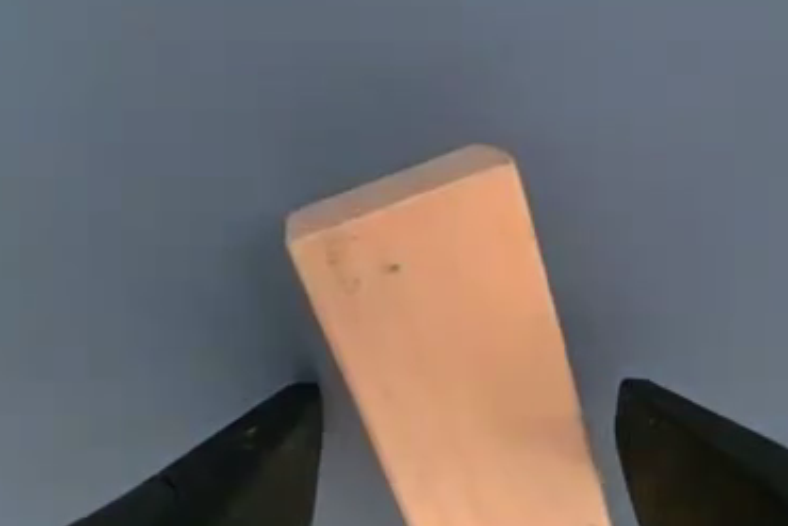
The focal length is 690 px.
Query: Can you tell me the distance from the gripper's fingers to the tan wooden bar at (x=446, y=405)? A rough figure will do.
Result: Around 1 inch, I'd say.
